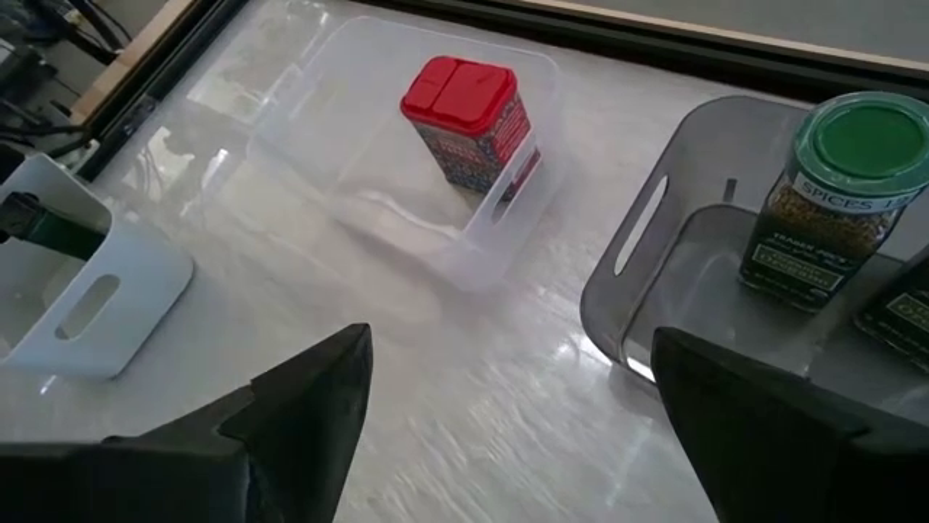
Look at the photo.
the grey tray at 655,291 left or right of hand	Right
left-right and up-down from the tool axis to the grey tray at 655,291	Right: 3.9 inches, then down: 2.2 inches
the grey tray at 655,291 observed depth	11.0 inches
